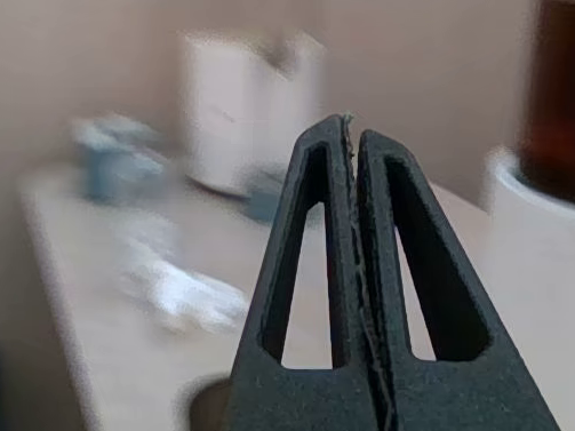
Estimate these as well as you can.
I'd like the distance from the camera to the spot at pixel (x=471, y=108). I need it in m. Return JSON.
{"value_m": 1.749}

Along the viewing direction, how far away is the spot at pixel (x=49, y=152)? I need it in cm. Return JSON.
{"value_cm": 134.9}

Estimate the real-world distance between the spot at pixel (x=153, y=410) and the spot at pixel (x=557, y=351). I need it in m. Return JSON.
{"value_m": 0.350}

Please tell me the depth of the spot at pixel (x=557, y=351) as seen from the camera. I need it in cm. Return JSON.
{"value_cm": 52.2}

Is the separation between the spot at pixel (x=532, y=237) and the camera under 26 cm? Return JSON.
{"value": false}

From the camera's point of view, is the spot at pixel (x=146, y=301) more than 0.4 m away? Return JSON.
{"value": true}

